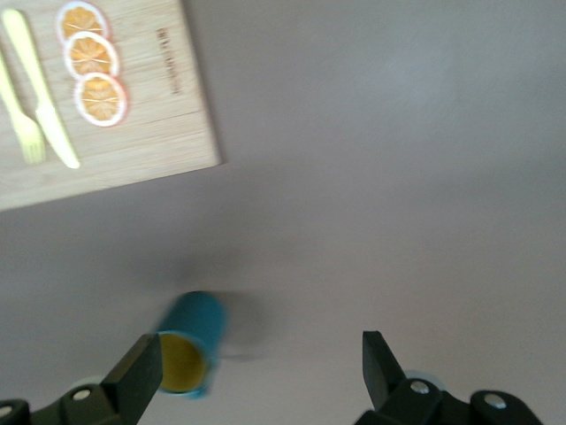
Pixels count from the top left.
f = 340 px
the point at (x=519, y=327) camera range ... 0.434 meters.
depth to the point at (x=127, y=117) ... 0.380 meters.
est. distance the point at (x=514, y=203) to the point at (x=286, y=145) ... 0.274 meters.
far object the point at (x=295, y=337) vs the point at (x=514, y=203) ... The point at (x=295, y=337).
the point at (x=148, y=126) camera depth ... 0.382 meters.
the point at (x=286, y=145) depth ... 0.396 meters.
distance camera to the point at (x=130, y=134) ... 0.385 meters.
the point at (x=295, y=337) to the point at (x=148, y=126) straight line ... 0.322 meters.
